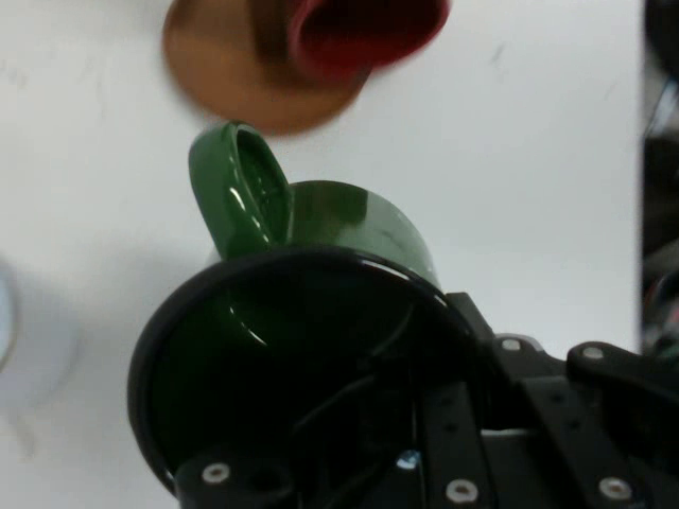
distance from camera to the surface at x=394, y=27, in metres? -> 0.418 m
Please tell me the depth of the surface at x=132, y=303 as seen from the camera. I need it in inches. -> 16.8 in
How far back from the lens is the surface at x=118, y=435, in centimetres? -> 40.8 cm
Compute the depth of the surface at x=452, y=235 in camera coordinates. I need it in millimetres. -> 446 mm
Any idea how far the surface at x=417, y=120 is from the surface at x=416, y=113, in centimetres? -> 0.5 cm
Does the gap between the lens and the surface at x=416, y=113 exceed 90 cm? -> No
